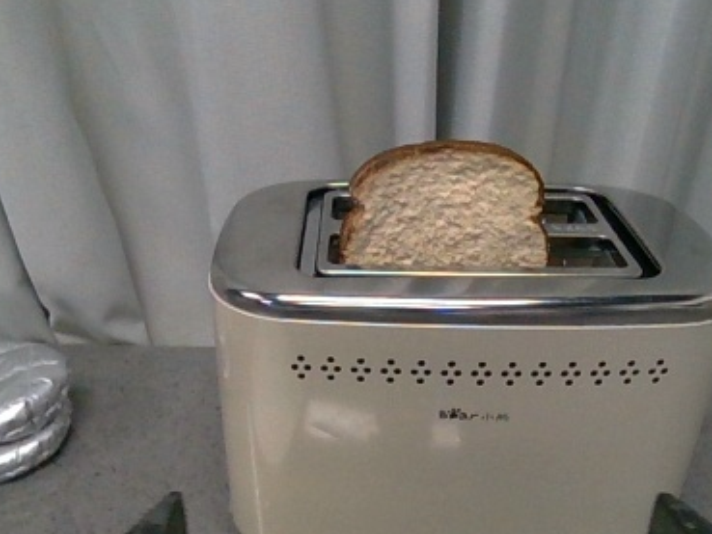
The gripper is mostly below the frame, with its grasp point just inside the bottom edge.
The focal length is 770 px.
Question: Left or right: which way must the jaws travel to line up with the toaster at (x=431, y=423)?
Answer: Right

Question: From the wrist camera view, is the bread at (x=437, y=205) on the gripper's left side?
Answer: No

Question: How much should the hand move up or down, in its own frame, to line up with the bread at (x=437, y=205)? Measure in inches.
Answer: 2.2 in down

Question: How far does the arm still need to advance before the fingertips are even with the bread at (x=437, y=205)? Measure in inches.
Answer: Around 10.6 in

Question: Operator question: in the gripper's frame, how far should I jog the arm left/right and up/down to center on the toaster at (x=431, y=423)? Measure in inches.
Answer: 1.3 in right; 5.6 in down

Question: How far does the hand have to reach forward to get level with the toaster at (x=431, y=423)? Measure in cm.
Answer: Around 21.4 cm

